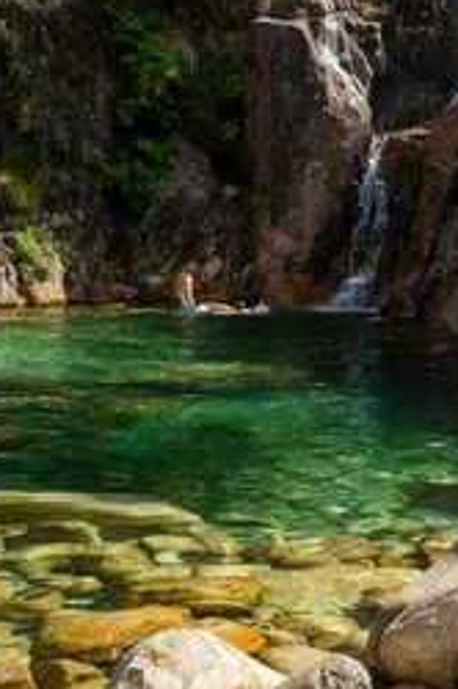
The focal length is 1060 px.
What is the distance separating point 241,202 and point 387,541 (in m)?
19.6

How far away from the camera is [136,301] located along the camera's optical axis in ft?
77.4

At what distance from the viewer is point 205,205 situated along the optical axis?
81.5ft

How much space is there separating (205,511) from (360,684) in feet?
11.7

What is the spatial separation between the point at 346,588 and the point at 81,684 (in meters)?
1.61

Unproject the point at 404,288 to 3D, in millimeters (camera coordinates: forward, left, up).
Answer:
(20718, -3321, 1007)

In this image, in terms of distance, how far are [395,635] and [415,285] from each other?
17.0 m

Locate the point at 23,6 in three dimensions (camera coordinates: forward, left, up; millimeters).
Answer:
(23395, 4274, 6855)

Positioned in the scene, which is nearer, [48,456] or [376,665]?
[376,665]

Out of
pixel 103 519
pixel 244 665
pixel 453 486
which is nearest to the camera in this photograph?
pixel 244 665

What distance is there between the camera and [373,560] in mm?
5330

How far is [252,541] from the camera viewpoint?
5675 mm

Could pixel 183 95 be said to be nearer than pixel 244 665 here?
No

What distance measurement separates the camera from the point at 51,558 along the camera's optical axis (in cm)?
525

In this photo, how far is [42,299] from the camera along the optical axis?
2210 cm

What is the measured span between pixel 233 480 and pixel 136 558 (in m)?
1.93

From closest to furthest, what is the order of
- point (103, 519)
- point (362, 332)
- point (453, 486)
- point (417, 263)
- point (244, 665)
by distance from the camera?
point (244, 665) < point (103, 519) < point (453, 486) < point (362, 332) < point (417, 263)

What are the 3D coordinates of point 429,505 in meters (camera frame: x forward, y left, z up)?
(6.55, -1.24, -1.01)

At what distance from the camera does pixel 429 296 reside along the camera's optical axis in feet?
62.1

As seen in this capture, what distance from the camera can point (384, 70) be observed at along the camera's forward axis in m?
25.2

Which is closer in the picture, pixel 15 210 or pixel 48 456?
pixel 48 456

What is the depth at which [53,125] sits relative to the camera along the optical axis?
2404 cm

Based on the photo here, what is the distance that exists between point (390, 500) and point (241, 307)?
15327mm
